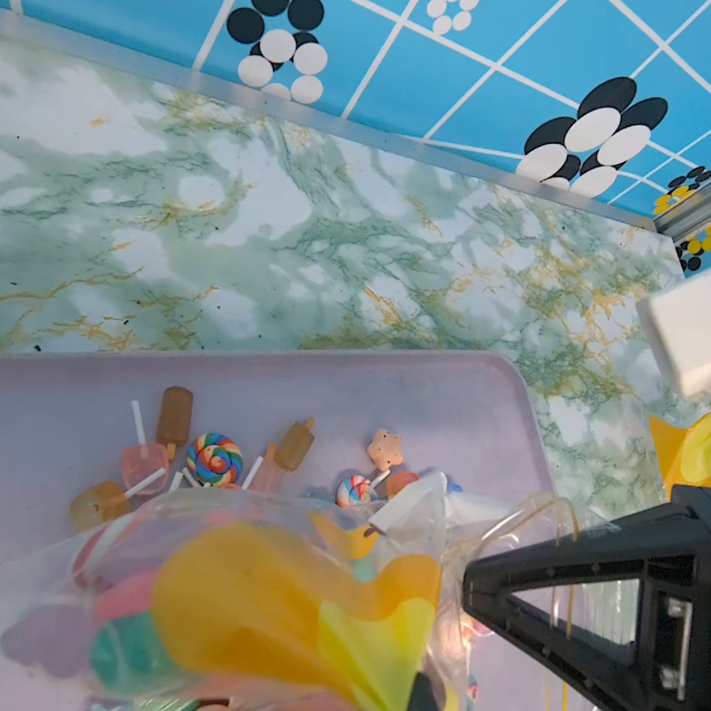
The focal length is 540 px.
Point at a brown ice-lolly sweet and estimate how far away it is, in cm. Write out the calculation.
Pixel: (173, 431)
Edges: (169, 458), (178, 387)
Span in the image = √((178 − 169)² + (458 − 387)²) = 72 px
True span ≈ 3.5 cm
Depth = focal length × true span / span in the image = 540 × 3.5 / 72 = 26.2 cm
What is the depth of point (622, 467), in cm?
49.3
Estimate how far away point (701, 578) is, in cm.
15.3
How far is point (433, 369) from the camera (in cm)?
39.2
